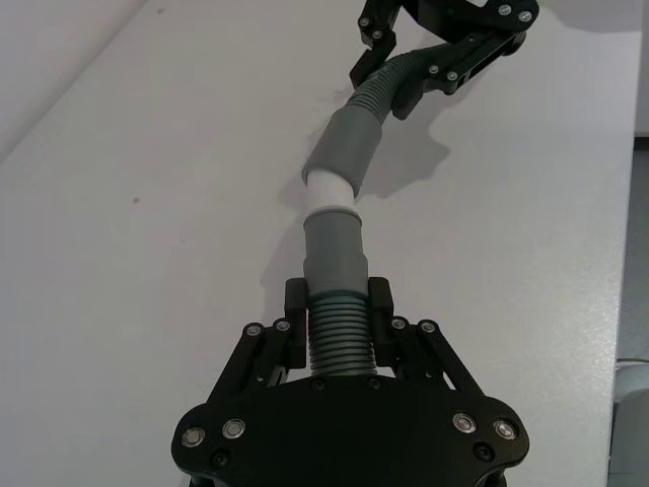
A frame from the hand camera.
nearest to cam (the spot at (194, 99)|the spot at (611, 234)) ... the spot at (611, 234)
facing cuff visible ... yes
